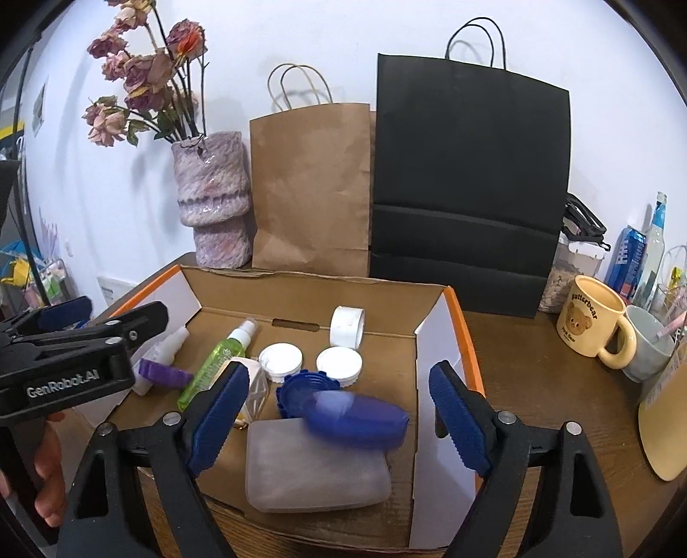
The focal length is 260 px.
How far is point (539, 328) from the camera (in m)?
0.286
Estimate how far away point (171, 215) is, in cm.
53.0
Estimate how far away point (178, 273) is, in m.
0.292
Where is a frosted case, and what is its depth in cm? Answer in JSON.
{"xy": [312, 468], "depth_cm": 12.9}
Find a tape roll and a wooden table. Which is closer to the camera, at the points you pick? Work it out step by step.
Tape roll: pixel (346, 326), depth ≈ 24.1 cm
Wooden table: pixel (537, 378), depth ≈ 21.4 cm
Depths: 21.4 < 24.1
Closer: wooden table
